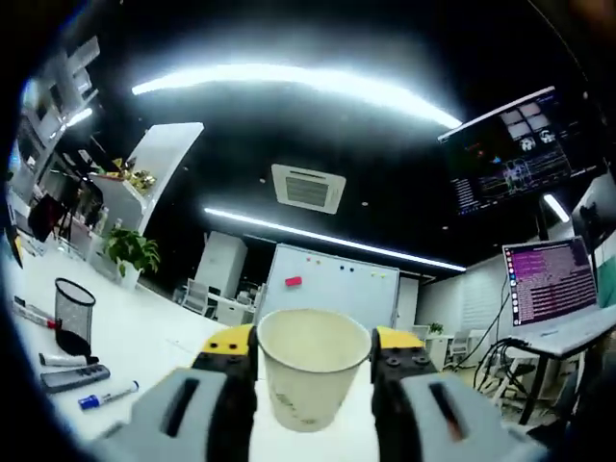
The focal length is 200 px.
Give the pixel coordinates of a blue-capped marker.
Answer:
(107,396)

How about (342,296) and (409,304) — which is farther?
(409,304)

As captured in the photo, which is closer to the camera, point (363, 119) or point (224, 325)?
point (224, 325)

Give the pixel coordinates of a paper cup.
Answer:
(306, 379)

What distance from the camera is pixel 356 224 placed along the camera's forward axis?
11.730 ft

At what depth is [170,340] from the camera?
1.311ft

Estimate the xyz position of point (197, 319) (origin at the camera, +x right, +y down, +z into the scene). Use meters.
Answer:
(-0.609, 0.445, 0.834)

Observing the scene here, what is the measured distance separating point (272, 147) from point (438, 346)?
4.344 metres

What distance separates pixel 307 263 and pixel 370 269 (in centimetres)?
43.7

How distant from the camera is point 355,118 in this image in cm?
177.3

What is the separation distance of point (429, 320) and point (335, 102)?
5.831 meters

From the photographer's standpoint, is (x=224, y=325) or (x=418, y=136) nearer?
(x=224, y=325)

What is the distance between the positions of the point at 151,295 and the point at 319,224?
322.1 centimetres

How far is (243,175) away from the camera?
2912 mm

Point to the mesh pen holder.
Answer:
(72,316)

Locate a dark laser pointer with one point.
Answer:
[72,377]

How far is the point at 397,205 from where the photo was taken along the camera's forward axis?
283.9cm

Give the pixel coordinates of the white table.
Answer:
(135, 337)

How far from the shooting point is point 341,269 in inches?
53.66

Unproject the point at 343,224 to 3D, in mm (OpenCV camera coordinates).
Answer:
(469, -127, 3673)

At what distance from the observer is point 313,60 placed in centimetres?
123.5

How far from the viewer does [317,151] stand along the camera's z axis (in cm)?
227.4
